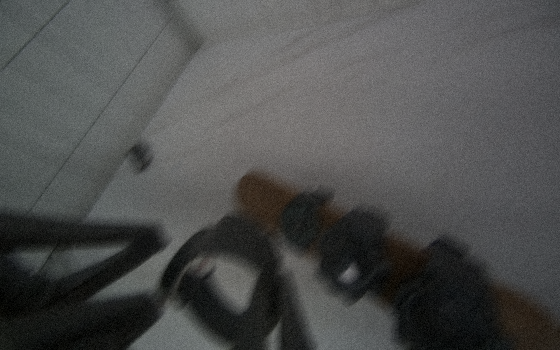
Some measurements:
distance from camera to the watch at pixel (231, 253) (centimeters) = 8.4
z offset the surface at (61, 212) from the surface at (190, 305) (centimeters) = 44.1
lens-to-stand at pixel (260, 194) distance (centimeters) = 22.2
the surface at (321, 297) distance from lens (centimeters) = 23.0
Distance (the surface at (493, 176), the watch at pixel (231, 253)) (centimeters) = 28.8
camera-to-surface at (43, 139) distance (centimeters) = 48.6
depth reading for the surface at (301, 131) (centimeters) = 34.8
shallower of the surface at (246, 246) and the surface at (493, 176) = surface at (246, 246)
